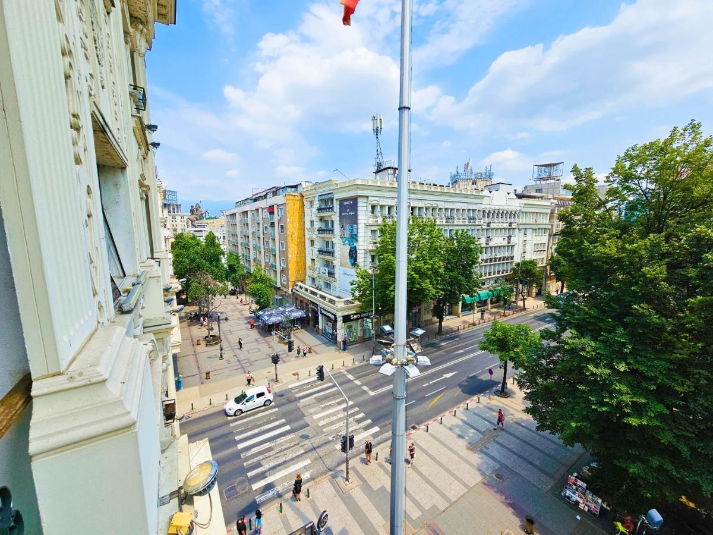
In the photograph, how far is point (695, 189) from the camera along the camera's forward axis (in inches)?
419

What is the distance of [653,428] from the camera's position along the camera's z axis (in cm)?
984

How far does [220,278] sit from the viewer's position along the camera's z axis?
148 feet

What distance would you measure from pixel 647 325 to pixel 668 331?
19.7 inches

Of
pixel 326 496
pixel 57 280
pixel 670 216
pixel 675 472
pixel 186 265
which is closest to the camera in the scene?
pixel 57 280

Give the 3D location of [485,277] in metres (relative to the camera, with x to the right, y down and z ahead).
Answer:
(18.12, 1.46, 43.34)

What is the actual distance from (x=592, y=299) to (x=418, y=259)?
15228mm

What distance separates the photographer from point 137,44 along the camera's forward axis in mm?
11344

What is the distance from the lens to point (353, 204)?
3031cm

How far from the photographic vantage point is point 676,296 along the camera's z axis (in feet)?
33.6

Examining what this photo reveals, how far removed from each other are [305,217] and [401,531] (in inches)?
1421

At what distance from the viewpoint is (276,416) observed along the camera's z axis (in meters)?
19.7

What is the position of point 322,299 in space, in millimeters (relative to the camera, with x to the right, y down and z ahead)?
(-3715, 3457, 33469)

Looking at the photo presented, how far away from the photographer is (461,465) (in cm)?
1564

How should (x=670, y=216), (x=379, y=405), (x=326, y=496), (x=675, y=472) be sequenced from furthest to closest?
(x=379, y=405) > (x=326, y=496) > (x=670, y=216) > (x=675, y=472)

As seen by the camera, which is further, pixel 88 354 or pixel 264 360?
pixel 264 360

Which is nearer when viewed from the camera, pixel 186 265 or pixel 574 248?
pixel 574 248

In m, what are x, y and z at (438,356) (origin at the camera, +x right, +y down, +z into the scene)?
(7.69, 8.36, 28.77)

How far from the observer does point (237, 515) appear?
12.9 metres

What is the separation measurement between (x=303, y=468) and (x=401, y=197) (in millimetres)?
14919

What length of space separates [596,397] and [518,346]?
9.53 m

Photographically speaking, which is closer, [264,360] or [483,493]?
[483,493]

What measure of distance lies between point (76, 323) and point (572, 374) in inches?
576
